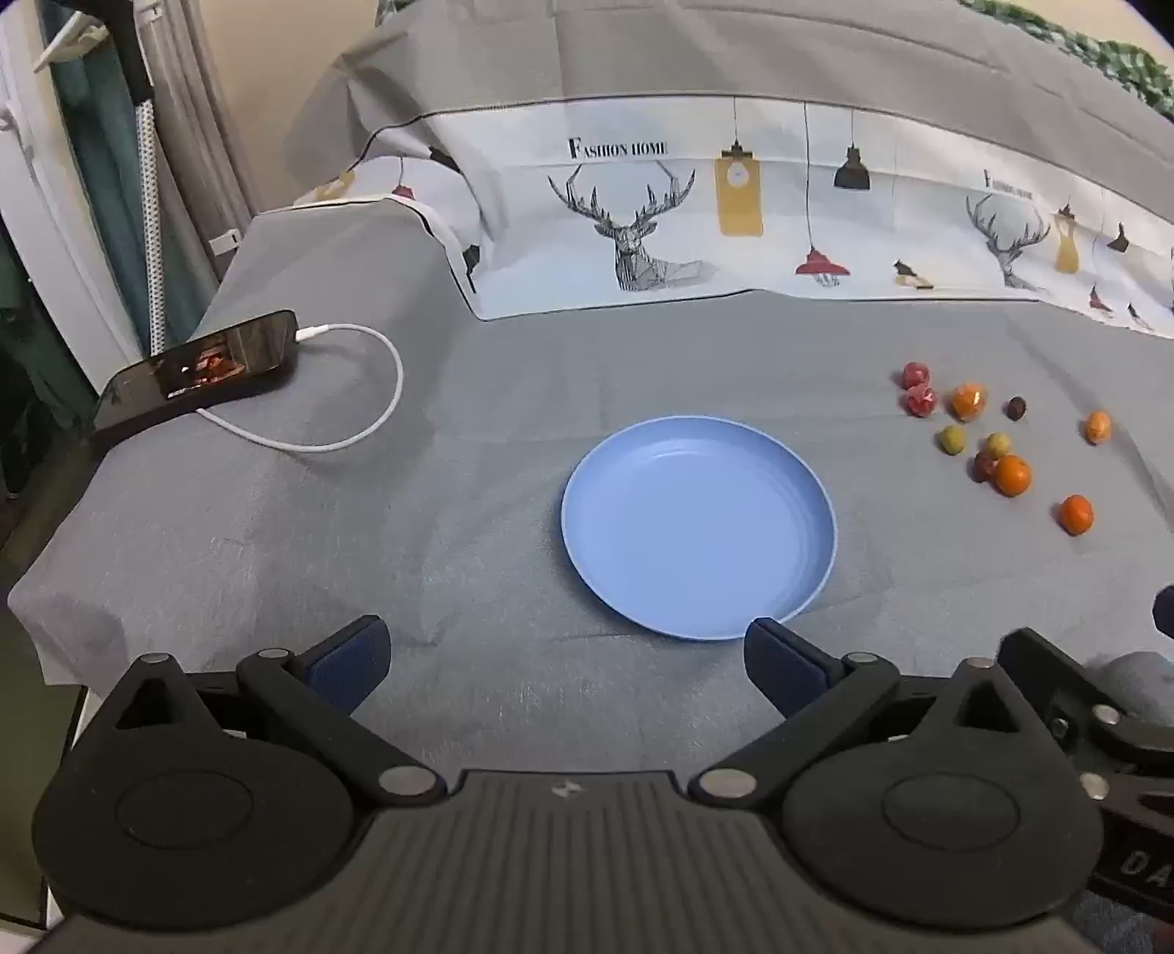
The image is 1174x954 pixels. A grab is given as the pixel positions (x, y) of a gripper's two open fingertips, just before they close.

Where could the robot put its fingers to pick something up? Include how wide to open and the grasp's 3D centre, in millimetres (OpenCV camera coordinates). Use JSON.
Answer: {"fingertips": [[977, 481], [1032, 484]], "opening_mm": 74, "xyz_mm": [397, -6, 382]}

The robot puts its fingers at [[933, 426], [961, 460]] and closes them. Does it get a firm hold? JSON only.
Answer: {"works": true}

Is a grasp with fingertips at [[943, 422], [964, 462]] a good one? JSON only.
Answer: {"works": true}

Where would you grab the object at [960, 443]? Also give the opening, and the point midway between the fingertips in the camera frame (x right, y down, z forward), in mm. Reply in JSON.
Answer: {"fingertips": [[946, 419], [958, 467]], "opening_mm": 64, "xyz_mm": [357, -44, 420]}

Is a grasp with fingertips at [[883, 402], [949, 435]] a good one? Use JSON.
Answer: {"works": false, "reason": "misses"}

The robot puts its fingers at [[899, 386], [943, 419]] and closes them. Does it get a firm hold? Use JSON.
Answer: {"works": true}

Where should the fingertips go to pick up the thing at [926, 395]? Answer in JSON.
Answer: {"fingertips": [[886, 390], [952, 419]]}

